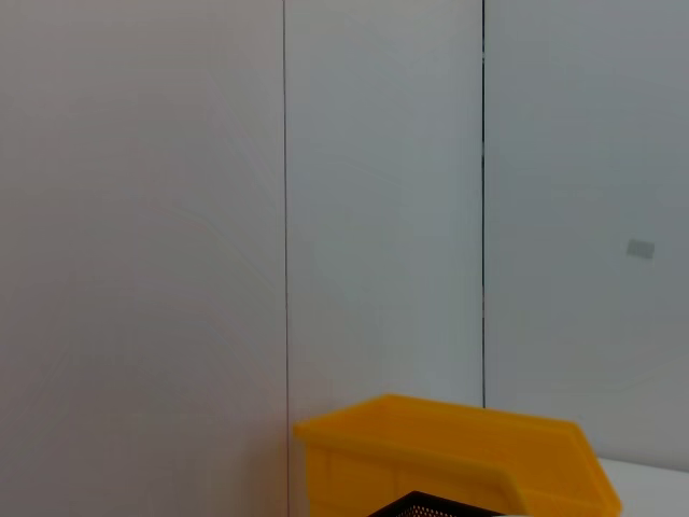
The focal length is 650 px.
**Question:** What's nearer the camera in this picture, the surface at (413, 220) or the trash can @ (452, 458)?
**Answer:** trash can @ (452, 458)

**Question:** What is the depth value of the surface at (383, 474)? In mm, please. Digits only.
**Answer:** 480

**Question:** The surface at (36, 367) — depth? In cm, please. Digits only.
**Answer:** 40.3

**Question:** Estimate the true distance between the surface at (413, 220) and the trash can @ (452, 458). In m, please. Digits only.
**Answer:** 0.368

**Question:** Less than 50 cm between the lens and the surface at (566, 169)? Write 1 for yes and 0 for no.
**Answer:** 0

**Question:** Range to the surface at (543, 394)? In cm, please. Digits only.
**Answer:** 87.4

